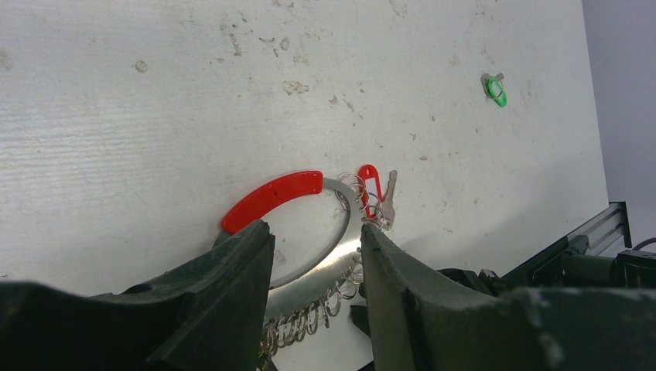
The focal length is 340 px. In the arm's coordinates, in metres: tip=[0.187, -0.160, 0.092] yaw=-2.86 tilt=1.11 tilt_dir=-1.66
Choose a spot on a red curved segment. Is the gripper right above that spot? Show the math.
Red curved segment: at (297, 185)
Going straight down, the gripper lands at: (242, 225)
Offset right in the image ≈ 0.035 m
Offset up in the image ≈ 0.028 m
Image right, in the arm's axes = (cos(yaw), sin(yaw)) = (cos(-2.86), sin(-2.86)) = (-0.961, -0.278)
Image up, in the arm's axes = (-sin(yaw), cos(yaw)) = (0.278, -0.961)
Move = offset right × image right + offset up × image up = 0.035 × (-0.961, -0.278) + 0.028 × (0.278, -0.961) = (-0.026, -0.037) m
Goal = tip + move = (0.187, -0.160) + (-0.026, -0.037) = (0.161, -0.197) m
Distance to move = √((-0.026)² + (-0.037)²) = 0.045 m
Lined up (within 0.02 m)? 0.045 ≥ 0.02, so no
